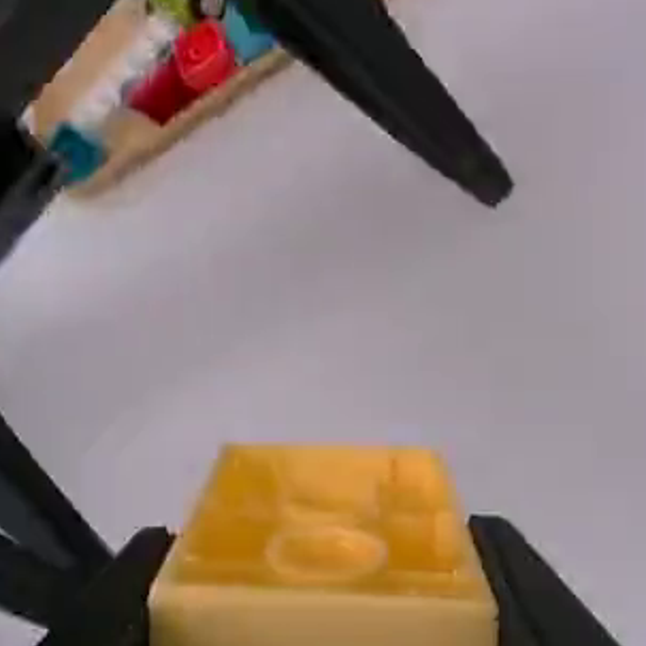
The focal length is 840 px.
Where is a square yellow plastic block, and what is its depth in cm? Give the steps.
Position in the image: (323, 606)
Edges: (150, 605), (493, 605)
Size in the image = 493 - 150 = 343 px
Real size ≈ 3.1 cm
Depth = focal length * real size / size in the image = 840 * 3.1 / 343 = 7.6 cm
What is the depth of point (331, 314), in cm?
41.3
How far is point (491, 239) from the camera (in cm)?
38.5
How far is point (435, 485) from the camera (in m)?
0.10
